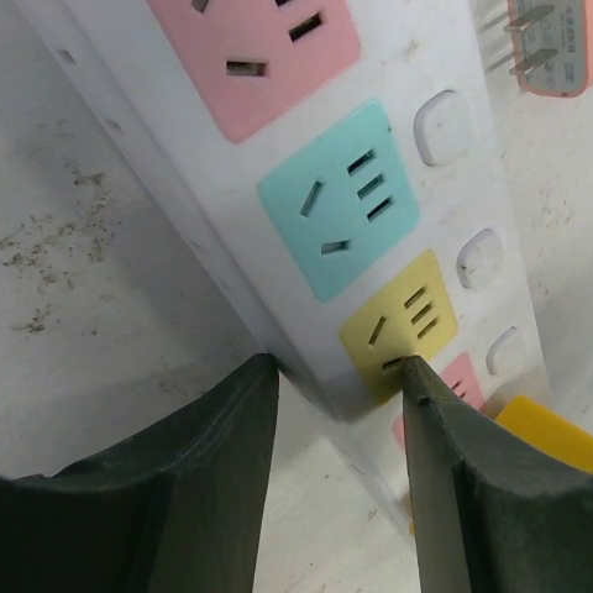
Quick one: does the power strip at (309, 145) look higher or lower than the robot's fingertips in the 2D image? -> higher
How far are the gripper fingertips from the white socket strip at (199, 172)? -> 7.2 cm
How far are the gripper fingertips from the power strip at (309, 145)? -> 6.6 cm
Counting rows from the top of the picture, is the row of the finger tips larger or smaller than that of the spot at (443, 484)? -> smaller
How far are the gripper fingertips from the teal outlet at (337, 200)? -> 5.3 cm
